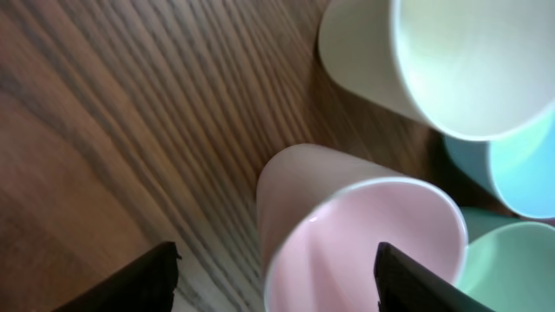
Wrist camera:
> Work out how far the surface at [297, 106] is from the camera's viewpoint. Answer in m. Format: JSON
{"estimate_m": 0.161}
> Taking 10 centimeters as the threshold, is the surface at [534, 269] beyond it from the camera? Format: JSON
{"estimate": true}
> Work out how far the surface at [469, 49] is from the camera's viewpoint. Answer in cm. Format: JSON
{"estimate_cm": 12.6}
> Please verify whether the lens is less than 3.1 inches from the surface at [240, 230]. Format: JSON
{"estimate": false}
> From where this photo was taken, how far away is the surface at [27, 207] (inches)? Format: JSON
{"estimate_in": 5.7}
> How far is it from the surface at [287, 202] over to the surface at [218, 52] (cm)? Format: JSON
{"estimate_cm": 8.9}
